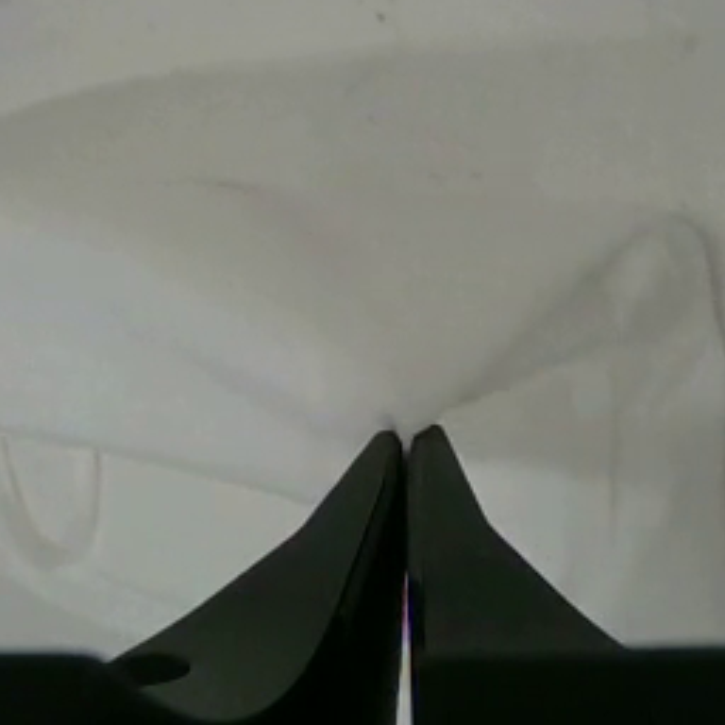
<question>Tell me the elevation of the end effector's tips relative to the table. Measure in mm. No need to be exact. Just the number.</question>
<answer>87</answer>
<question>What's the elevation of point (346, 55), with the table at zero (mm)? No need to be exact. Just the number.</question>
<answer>0</answer>
